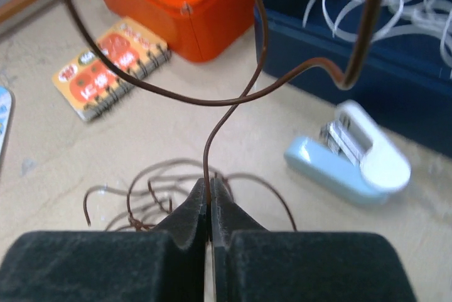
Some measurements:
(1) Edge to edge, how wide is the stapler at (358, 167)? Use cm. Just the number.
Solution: 5.8
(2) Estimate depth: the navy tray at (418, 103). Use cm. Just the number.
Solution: 15.9
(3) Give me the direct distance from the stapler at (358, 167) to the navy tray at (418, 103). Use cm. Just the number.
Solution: 5.1
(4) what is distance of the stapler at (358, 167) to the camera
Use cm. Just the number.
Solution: 16.1
